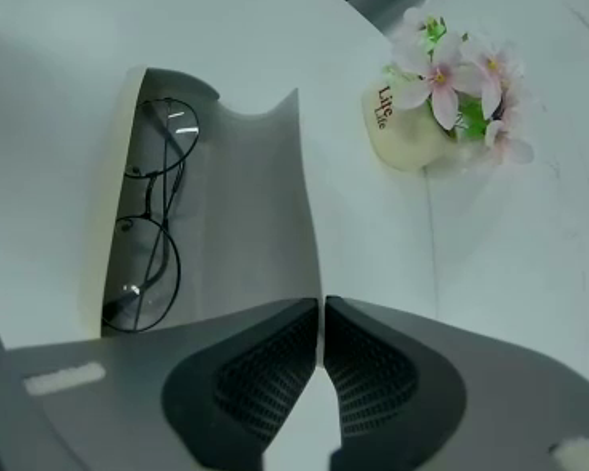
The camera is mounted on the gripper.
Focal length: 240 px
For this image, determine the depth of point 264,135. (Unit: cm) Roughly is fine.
approx. 16 cm
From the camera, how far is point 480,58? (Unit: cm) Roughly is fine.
approx. 11 cm
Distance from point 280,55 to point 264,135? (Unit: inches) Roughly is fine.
approx. 4 in
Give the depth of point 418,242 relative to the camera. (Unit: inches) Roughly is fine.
approx. 11 in
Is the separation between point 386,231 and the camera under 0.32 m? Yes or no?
yes
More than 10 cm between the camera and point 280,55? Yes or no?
yes
